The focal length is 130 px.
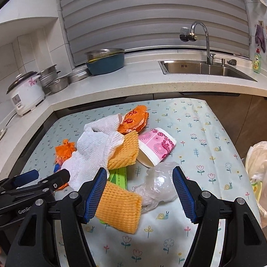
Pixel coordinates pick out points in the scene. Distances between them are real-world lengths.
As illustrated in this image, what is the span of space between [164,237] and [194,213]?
138mm

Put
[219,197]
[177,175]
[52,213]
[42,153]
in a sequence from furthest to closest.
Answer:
[42,153] > [219,197] > [177,175] > [52,213]

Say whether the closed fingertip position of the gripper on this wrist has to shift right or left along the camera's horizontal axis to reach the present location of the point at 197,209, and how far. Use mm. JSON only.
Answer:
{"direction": "right", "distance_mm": 32}

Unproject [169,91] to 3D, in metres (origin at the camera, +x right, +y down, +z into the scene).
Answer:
(0.136, -0.161, 0.454)

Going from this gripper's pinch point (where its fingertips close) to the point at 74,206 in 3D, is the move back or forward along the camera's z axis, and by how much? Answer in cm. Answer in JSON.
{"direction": "back", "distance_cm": 6.1}

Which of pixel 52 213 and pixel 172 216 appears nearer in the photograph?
pixel 52 213

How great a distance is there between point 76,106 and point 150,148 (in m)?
0.445

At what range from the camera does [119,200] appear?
16.6cm

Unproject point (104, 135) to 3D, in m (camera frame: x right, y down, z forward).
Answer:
(-0.068, 0.005, 0.288)

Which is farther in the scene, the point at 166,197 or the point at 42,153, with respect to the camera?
the point at 42,153

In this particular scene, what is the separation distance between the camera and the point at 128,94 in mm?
481

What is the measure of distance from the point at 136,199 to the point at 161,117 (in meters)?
0.276

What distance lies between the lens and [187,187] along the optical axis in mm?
83

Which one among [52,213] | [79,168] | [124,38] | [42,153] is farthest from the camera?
[124,38]

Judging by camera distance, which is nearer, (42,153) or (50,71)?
(42,153)

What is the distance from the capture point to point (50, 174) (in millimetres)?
287

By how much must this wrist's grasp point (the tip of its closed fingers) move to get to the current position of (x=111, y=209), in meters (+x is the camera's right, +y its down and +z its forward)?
(-0.041, 0.071, 0.036)

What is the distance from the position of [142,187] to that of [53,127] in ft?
1.702

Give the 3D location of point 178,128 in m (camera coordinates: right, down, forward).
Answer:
(0.121, -0.014, 0.328)

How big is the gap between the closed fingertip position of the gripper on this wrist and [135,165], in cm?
14.3

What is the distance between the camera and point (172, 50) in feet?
2.646

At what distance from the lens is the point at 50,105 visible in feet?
1.755

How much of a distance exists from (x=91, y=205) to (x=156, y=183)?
0.375 ft

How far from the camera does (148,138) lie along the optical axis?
266mm

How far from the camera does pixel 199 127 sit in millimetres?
314

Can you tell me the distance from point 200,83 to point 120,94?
317 millimetres

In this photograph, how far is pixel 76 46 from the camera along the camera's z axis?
0.847 m
